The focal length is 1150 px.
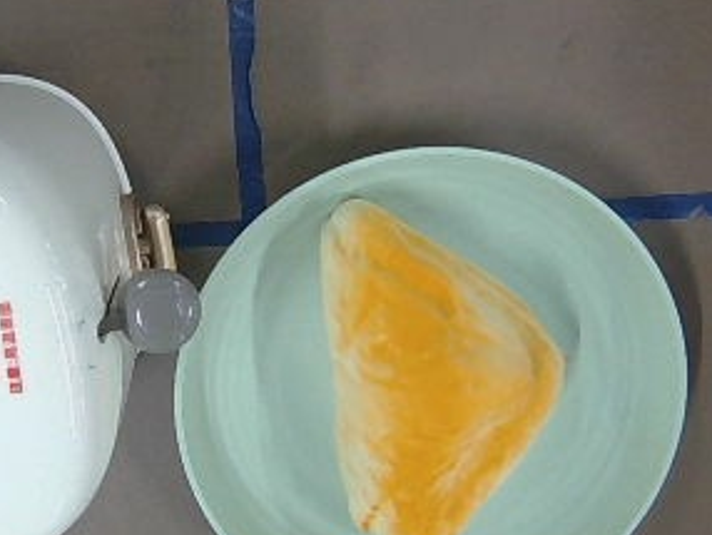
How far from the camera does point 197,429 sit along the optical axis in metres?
0.452

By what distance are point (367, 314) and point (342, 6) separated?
117 mm

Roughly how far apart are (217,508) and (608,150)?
8.21 inches

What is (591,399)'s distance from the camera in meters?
0.480

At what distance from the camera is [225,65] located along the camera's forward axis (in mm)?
436

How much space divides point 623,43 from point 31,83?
0.743 feet

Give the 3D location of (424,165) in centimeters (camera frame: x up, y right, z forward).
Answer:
(3.9, 2.5, 44.0)

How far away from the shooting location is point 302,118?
445mm

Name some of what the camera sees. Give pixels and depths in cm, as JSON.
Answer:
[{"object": "knob", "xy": [153, 307], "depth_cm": 31.9}]

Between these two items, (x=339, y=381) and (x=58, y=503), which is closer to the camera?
(x=58, y=503)

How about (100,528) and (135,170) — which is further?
(100,528)

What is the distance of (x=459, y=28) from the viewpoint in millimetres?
444

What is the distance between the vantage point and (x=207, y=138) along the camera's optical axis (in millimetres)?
442

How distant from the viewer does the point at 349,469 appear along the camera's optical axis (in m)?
0.447

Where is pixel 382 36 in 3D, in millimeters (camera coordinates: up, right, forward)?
(89, 10, 441)

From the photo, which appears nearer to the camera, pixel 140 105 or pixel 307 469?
pixel 140 105

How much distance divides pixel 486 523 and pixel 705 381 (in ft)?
0.350

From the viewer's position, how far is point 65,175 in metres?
0.321
